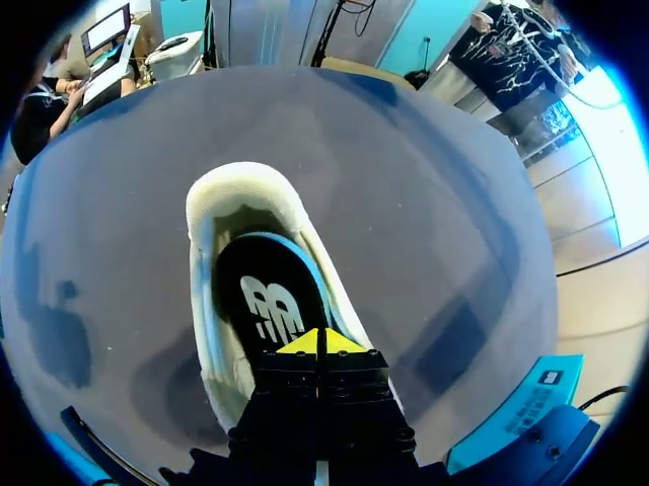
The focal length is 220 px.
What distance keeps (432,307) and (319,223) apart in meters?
0.152

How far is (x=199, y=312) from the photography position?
85 millimetres

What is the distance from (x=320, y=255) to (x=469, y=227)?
0.264 metres

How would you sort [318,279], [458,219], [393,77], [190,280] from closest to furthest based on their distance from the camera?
[318,279] < [190,280] < [458,219] < [393,77]

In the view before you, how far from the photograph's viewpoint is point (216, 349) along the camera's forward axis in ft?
0.280

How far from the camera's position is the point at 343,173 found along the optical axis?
0.729ft

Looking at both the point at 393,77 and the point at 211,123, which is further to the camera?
the point at 393,77

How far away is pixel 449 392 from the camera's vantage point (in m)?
0.186

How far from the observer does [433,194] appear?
0.250m

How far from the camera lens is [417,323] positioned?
0.652ft

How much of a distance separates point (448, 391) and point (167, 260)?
0.340 metres

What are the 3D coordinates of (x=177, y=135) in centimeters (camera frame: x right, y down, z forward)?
(-17.4, -13.5, 18.8)

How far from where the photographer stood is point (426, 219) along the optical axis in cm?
23.6

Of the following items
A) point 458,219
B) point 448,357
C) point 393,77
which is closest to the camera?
point 448,357

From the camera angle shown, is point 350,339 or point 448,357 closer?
point 350,339

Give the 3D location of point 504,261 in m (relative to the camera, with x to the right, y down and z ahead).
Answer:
(0.306, 0.024, 0.265)

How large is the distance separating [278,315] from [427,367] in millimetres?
185

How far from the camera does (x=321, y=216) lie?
0.667 ft

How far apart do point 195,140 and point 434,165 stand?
320mm

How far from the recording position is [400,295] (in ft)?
0.662

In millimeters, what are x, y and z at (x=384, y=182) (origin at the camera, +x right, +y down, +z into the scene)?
(72, -75, 233)

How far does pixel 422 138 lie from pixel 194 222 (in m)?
0.335

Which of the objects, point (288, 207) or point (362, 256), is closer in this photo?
point (288, 207)
